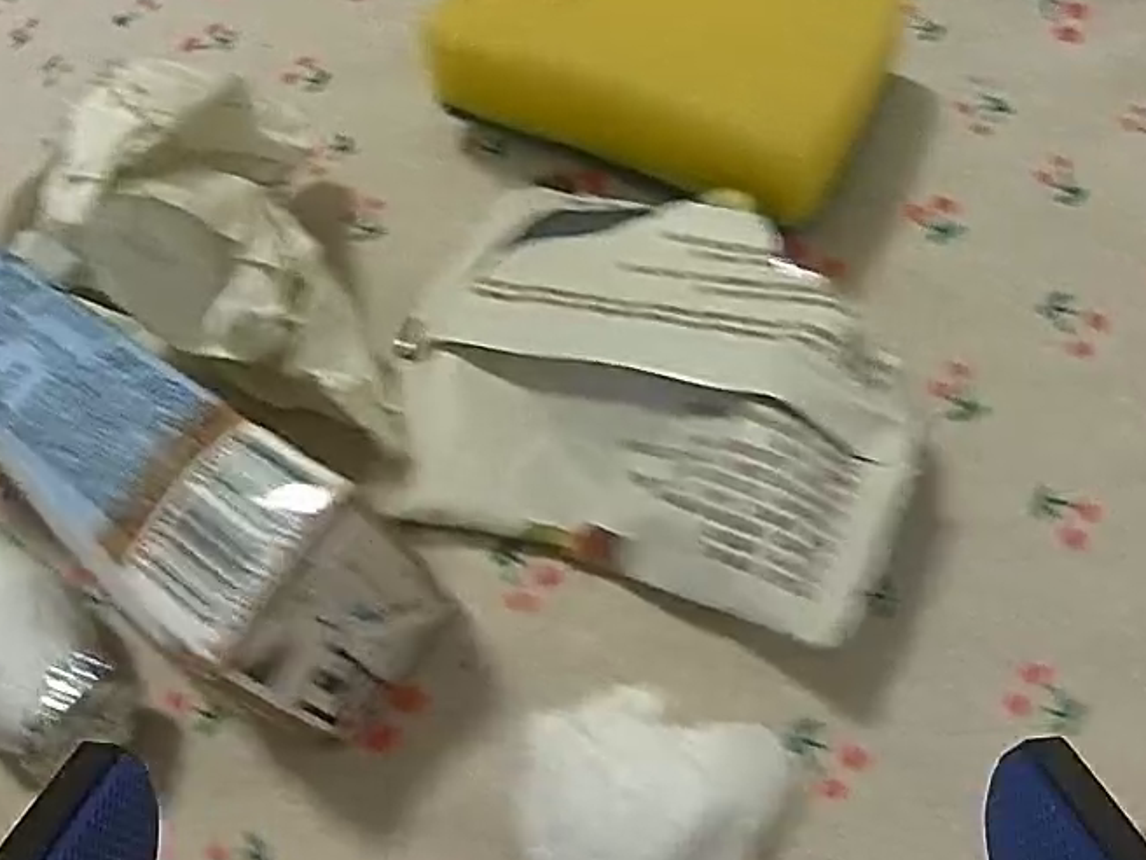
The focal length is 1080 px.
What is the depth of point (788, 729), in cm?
16.9
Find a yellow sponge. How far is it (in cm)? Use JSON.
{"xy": [699, 49], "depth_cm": 19.4}
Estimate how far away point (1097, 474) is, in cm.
18.0
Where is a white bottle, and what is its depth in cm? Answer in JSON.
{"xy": [9, 658], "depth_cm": 16.6}
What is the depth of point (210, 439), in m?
0.153
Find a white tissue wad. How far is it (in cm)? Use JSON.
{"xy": [650, 824], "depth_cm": 14.6}
